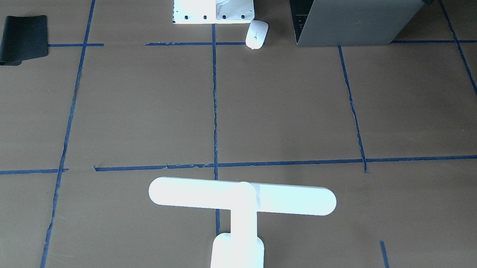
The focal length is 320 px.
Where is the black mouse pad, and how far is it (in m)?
(23, 38), 0.975 m
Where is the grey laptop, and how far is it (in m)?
(322, 19), 0.877 m
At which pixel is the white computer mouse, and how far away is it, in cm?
(256, 33), 99.2 cm
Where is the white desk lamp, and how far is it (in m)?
(238, 258), 0.423 m
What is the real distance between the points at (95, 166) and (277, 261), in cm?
51.6
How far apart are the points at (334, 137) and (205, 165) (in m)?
0.366
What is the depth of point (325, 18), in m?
0.873
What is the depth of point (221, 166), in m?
0.836
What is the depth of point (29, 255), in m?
0.725
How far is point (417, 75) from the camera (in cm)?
98.4
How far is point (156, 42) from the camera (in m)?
0.986
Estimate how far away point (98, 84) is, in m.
0.919
